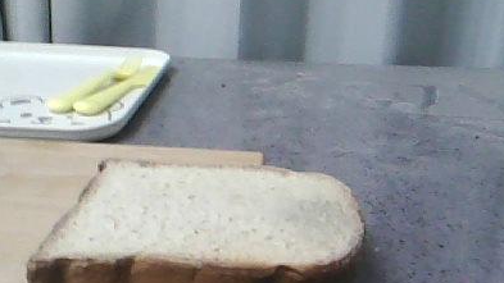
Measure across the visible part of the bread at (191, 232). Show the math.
Actual size ≈ 13.5 cm
Edges: (53, 228), (363, 238)
Size in the image = √((363 - 53)² + (238 - 228)²) = 310 px
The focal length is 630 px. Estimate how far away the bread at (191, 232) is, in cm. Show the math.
Distance = focal length · actual size / size in the image = 630 · 13.5 / 310 = 27.4 cm
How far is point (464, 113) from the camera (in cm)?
55.9
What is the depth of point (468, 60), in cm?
72.8
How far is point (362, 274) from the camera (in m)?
0.310
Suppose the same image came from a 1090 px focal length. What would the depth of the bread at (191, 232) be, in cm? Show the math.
Distance = focal length · actual size / size in the image = 1090 · 13.5 / 310 = 47.5 cm
